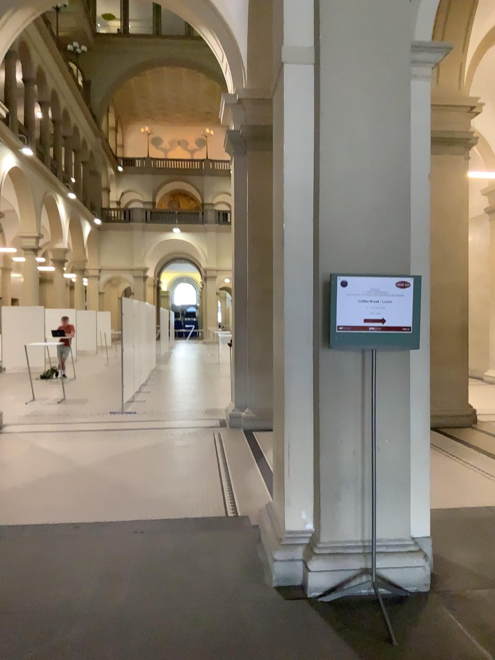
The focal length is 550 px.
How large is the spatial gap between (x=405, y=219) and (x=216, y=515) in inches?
104

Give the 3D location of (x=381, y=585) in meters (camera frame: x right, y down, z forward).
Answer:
(0.76, 1.48, 3.12)

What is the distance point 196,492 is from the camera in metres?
4.68

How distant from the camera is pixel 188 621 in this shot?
113 inches

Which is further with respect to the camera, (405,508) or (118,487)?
(118,487)

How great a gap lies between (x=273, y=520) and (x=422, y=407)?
1167 mm

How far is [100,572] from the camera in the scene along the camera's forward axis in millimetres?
3387

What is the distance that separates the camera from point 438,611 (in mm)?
2951

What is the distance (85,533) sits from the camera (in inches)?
156

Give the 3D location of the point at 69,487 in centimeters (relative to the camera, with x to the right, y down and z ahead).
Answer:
(-150, 140, 469)

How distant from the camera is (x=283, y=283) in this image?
3359 mm

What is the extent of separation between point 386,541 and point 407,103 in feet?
8.56

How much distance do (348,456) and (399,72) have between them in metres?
2.28

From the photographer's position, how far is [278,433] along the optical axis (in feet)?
11.2

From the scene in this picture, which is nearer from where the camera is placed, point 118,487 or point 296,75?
point 296,75

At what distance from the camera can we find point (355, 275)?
316 centimetres

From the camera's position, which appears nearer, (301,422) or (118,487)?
(301,422)

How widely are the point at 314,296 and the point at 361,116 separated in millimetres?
1086

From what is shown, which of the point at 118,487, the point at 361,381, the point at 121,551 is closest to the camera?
the point at 361,381

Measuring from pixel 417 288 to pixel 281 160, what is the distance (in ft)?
3.74

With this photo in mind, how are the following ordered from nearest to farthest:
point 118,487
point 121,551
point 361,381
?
point 361,381 → point 121,551 → point 118,487

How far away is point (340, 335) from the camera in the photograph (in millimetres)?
2980

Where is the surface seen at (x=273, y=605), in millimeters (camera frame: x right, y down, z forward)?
(146, 1542, 3010)
